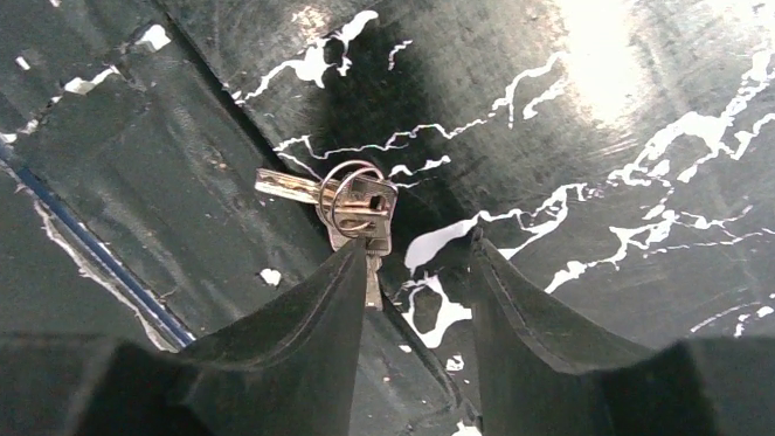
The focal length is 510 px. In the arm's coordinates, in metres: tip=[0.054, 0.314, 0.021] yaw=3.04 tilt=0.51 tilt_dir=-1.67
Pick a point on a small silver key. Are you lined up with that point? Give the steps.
Small silver key: pixel (354, 200)
Where the gripper would land: (416, 239)
Gap right in the picture: about -0.018 m
Gap up in the picture: about 0.014 m
Picture right, in the arm's axes = (cos(yaw), sin(yaw)) = (cos(3.04), sin(3.04)) = (-0.995, 0.101)
Picture up, in the arm's axes = (-sin(yaw), cos(yaw)) = (-0.101, -0.995)
Move = gap right * picture right + gap up * picture up = -0.018 * (-0.995, 0.101) + 0.014 * (-0.101, -0.995) = (0.016, -0.016) m
New position = tip + move = (0.054, 0.314) + (0.016, -0.016) = (0.070, 0.298) m
Length of the move = sqrt(0.016^2 + (-0.016)^2) = 0.023 m
Lined up (within 0.02 m)? 0.023 >= 0.02, so no
